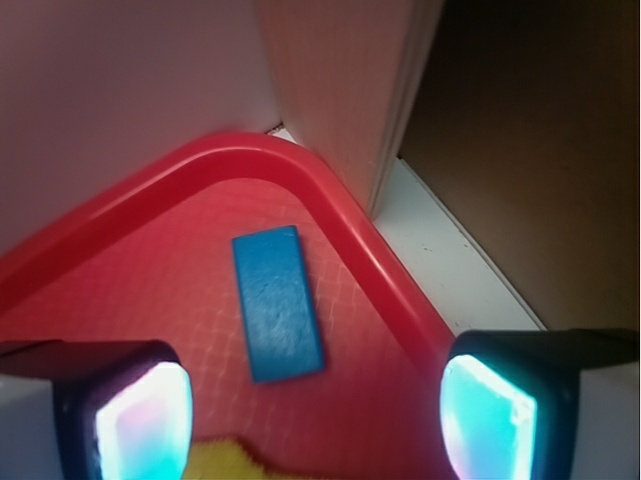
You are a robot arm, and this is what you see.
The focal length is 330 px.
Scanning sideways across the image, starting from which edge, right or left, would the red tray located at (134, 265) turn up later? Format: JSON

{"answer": "right"}

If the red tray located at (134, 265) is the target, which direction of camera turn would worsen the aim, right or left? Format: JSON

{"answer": "right"}

